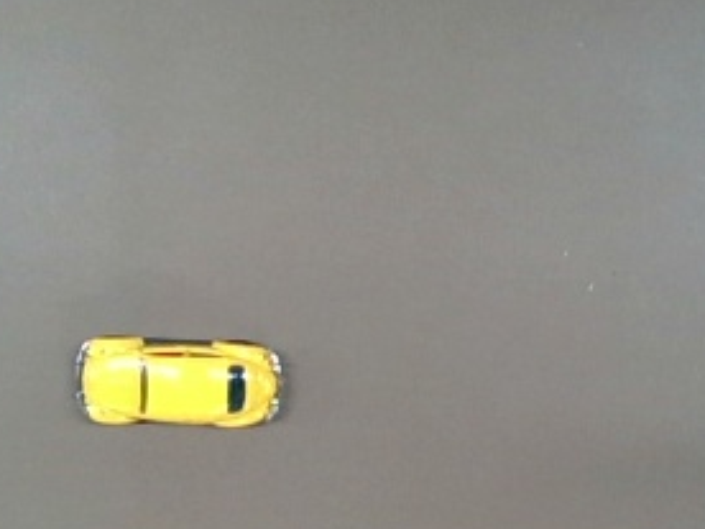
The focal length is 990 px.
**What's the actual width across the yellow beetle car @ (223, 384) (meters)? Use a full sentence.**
Side to side, the width of the yellow beetle car @ (223, 384) is about 0.044 m.

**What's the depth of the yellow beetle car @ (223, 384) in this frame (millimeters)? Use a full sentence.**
The yellow beetle car @ (223, 384) sits 523 mm from the camera.

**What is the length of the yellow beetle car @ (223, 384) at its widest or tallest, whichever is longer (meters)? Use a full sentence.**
The span of the yellow beetle car @ (223, 384) along its longest direction is 0.109 m.

